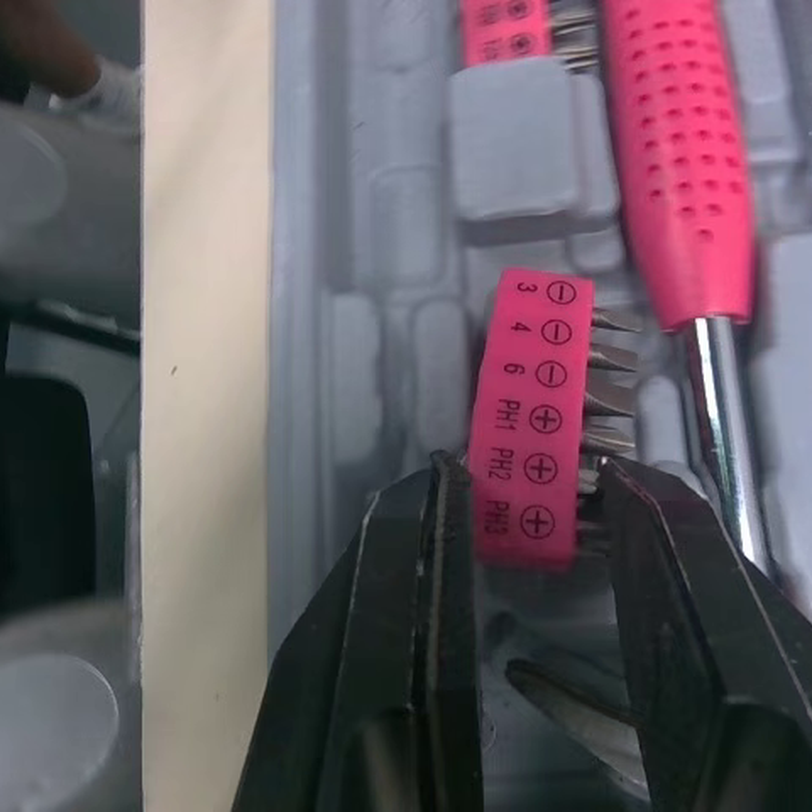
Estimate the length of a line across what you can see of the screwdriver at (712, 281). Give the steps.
Real span ≈ 1.7 cm
Edge pixels: (648, 291), (752, 276)
Span in pixels = sqrt((752 - 648)^2 + (291 - 276)^2) = 105 px
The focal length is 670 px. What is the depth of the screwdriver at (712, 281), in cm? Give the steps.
Distance = focal length * real span / span in pixels = 670 * 1.7 / 105 = 10.8 cm
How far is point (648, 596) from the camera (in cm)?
7.3
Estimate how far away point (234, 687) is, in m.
0.112
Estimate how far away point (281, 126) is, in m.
0.126
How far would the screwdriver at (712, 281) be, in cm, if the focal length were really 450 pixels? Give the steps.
Distance = focal length * real span / span in pixels = 450 * 1.7 / 105 = 7.3 cm
